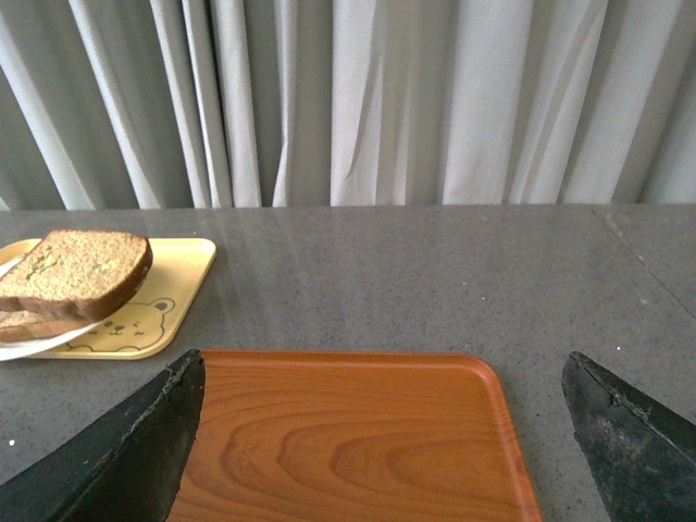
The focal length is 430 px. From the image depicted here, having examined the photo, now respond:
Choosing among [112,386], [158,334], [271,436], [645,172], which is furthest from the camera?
[645,172]

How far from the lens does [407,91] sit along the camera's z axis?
609mm

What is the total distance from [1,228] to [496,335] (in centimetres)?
74.7

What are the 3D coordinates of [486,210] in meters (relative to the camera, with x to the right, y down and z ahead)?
(0.223, -0.090, 0.697)

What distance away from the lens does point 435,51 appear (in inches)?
23.32

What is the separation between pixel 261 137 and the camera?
664mm

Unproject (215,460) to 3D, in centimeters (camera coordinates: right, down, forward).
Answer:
(-10.4, 15.2, 33.7)

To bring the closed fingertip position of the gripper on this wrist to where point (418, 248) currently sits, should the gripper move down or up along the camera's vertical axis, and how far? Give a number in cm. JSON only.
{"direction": "up", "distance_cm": 4.7}

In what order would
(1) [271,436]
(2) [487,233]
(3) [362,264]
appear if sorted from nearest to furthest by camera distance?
(1) [271,436] < (3) [362,264] < (2) [487,233]

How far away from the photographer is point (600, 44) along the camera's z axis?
0.567 meters

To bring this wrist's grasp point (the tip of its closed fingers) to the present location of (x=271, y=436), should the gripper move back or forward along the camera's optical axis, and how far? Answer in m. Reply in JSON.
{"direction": "forward", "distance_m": 0.254}

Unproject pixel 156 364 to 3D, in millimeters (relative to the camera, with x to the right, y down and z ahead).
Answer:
(-191, 98, 428)

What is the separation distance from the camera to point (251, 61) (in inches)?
23.55

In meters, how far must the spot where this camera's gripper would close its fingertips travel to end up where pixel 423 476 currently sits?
0.265

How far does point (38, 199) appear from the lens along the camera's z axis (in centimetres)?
74.9

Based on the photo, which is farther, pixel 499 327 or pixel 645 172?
pixel 645 172

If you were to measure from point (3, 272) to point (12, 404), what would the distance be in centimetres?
24.3

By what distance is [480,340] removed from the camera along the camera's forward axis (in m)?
0.447

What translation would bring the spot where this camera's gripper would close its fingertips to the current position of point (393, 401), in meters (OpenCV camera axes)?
(0.031, 0.097, 0.280)

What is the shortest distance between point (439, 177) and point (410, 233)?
124 mm

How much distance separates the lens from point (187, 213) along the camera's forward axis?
706mm

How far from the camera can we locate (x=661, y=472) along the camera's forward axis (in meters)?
0.072

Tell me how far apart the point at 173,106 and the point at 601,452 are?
0.696 m

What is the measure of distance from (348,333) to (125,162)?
481 mm

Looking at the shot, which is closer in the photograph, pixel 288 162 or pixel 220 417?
pixel 220 417

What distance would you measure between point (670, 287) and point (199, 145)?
26.21 inches

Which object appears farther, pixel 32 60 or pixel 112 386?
pixel 32 60
